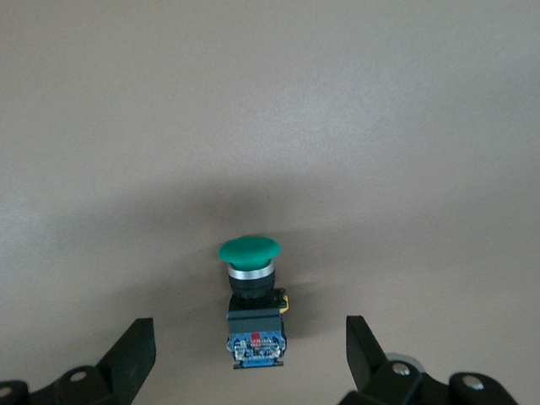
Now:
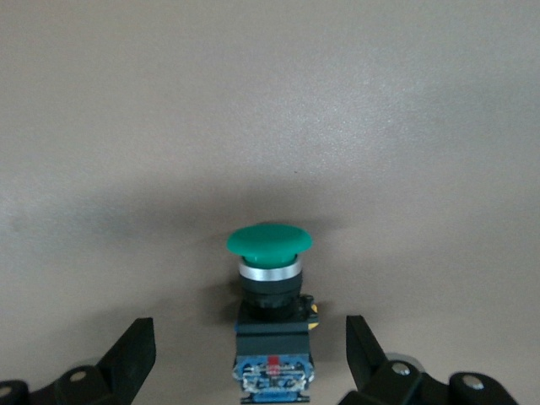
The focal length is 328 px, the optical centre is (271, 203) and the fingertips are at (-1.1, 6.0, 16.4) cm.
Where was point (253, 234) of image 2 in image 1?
[237, 246]
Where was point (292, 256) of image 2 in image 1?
[266, 261]
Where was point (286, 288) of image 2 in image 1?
[262, 283]
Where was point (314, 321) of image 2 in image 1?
[284, 307]
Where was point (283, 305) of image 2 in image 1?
[260, 296]
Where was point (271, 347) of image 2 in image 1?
[253, 326]
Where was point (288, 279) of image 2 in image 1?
[263, 277]
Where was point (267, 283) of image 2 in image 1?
[248, 281]
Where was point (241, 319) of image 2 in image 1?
[231, 307]
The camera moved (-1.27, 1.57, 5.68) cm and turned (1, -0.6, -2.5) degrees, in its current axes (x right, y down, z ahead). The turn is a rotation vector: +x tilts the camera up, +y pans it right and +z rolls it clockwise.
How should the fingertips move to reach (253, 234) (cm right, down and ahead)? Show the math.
In image 1: (237, 246)
Lens distortion: small
Corrected for the turn = (237, 246) rotated by (-1, 0.6, 2.5) degrees = (238, 250)
Shift in y = 250 − 234 = 16 px
Pixels from centre = 250 − 203 = 47 px
Depth = (focal length × move down − pixels from centre × move ahead) ÷ shift = (328 × 1.57 − 47 × 5.68) ÷ 16 = (514.96 − 266.96) ÷ 16 = 248 ÷ 16 = 15.5 cm
Right of the camera = (x − centre x) × depth ÷ focal length = (253 − 271) × 15.5 ÷ 328 = -0.9 cm
Down from the camera = (y − centre y) × depth ÷ focal length = (234 − 203) × 15.5 ÷ 328 = 1.5 cm
Offset = (right, down, depth) − fingertips = (-0.9, 1.5, 15.5) − (-1.1, 6.0, 16.4) = (0.2, -4.5, -0.9) cm
Would the fingertips close on that exact spot? no
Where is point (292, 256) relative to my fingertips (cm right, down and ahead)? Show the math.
In image 1: (266, 261)
Lens distortion: small
Corrected for the turn = (266, 261) rotated by (-1, 0.6, 2.5) degrees = (267, 267)
Shift in x = 267 − 292 = -25 px
Pixels from centre = 267 − 271 = -4 px
Depth = (focal length × move right − pixels from centre × move ahead) ÷ shift = (328 × (-1.27) − (-4) × 5.68) ÷ (-25) = (-416.56 − (-22.72)) ÷ (-25) = -393.84 ÷ (-25) = 15.8 cm
Right of the camera = (x − centre x) × depth ÷ focal length = (292 − 271) × 15.8 ÷ 328 = 1.0 cm
Down from the camera = (y − centre y) × depth ÷ focal length = (256 − 203) × 15.8 ÷ 328 = 2.6 cm
Offset = (right, down, depth) − fingertips = (1.0, 2.6, 15.8) − (-1.1, 6.0, 16.4) = (2.1, -3.4, -0.6) cm
Would the fingertips close on that exact spot? no
